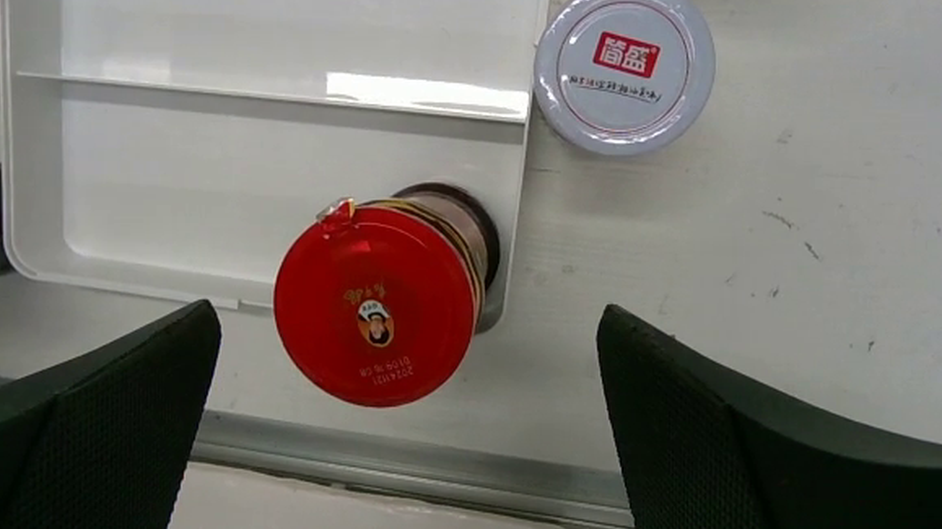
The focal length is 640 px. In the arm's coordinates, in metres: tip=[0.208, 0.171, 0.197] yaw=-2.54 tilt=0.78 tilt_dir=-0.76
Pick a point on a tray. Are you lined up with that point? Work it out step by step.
Tray: at (254, 36)
Going straight down, the gripper lands at: (442, 285)
Error right in the picture ≈ -0.125 m
Error up in the picture ≈ 0.102 m
Picture right, in the arm's axes = (cos(yaw), sin(yaw)) = (cos(-2.54), sin(-2.54)) = (-0.824, -0.566)
Picture up, in the arm's axes = (-sin(yaw), cos(yaw)) = (0.566, -0.824)
Move = error right × picture right + error up × picture up = -0.125 × (-0.824, -0.566) + 0.102 × (0.566, -0.824) = (0.161, -0.013) m
New position = tip + move = (0.208, 0.171) + (0.161, -0.013) = (0.369, 0.158) m
Length of the move = √(0.161² + (-0.013)²) = 0.162 m
Lined up (within 0.02 m)? 0.162 ≥ 0.02, so no
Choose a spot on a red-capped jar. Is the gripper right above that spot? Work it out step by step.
Red-capped jar: at (379, 288)
Going straight down, the gripper lands at: (442, 285)
Error right in the picture ≈ -0.019 m
Error up in the picture ≈ -0.001 m
Picture right, in the arm's axes = (cos(yaw), sin(yaw)) = (cos(-2.54), sin(-2.54)) = (-0.824, -0.566)
Picture up, in the arm's axes = (-sin(yaw), cos(yaw)) = (0.566, -0.824)
Move = error right × picture right + error up × picture up = -0.019 × (-0.824, -0.566) + (-0.001) × (0.566, -0.824) = (0.015, 0.012) m
New position = tip + move = (0.208, 0.171) + (0.015, 0.012) = (0.223, 0.183) m
Length of the move = √(0.015² + 0.012²) = 0.019 m
Lined up (within 0.02 m)? 0.019 < 0.02, so yes
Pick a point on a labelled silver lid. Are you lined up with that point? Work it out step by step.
Labelled silver lid: at (625, 56)
Going straight down, the gripper lands at: (442, 285)
Error right in the picture ≈ 0.055 m
Error up in the picture ≈ 0.074 m
Picture right, in the arm's axes = (cos(yaw), sin(yaw)) = (cos(-2.54), sin(-2.54)) = (-0.824, -0.566)
Picture up, in the arm's axes = (-sin(yaw), cos(yaw)) = (0.566, -0.824)
Move = error right × picture right + error up × picture up = 0.055 × (-0.824, -0.566) + 0.074 × (0.566, -0.824) = (-0.003, -0.092) m
New position = tip + move = (0.208, 0.171) + (-0.003, -0.092) = (0.205, 0.079) m
Length of the move = √((-0.003)² + (-0.092)²) = 0.092 m
Lined up (within 0.02 m)? 0.092 ≥ 0.02, so no
